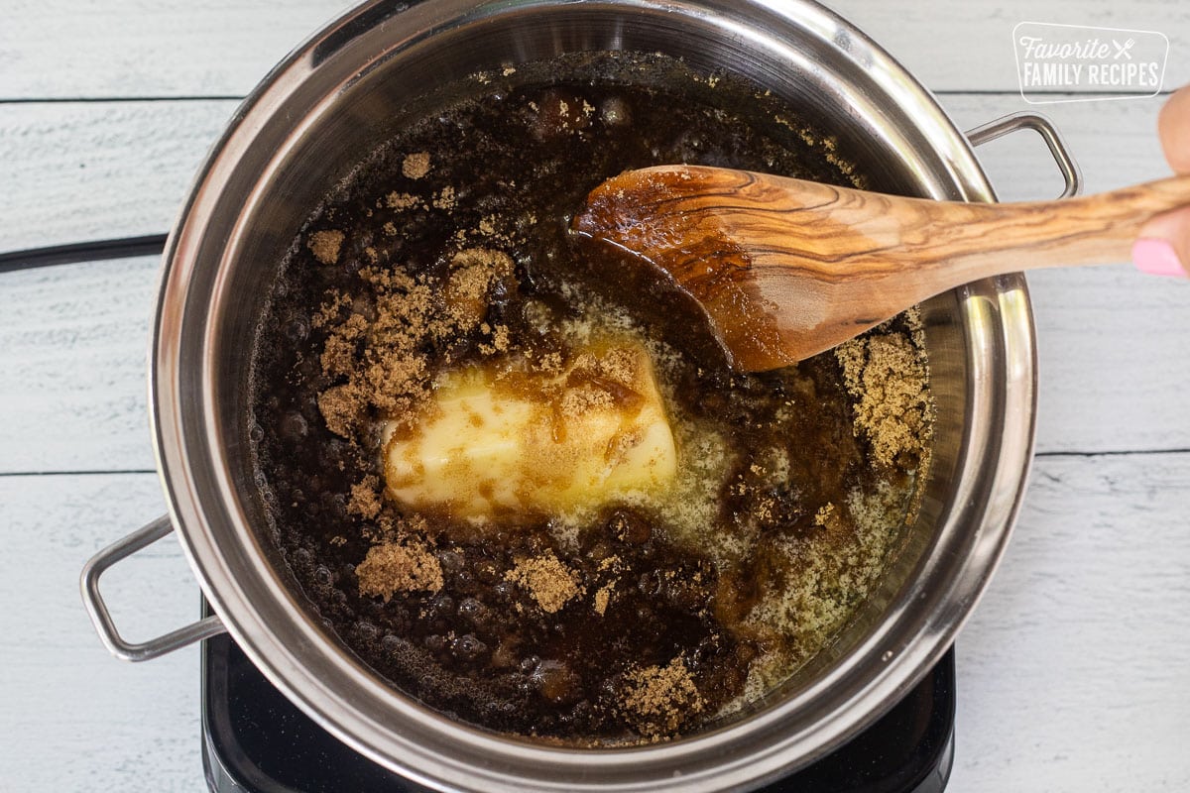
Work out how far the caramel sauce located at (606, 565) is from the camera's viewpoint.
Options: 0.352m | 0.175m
0.352m
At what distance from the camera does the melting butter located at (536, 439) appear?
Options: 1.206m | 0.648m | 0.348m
0.348m
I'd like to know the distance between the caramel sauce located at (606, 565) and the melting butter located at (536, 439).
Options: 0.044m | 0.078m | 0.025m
0.044m
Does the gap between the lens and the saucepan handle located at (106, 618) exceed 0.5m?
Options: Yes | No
No
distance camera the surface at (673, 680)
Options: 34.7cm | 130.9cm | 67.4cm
34.7cm
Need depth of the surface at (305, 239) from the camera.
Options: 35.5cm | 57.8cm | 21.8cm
35.5cm
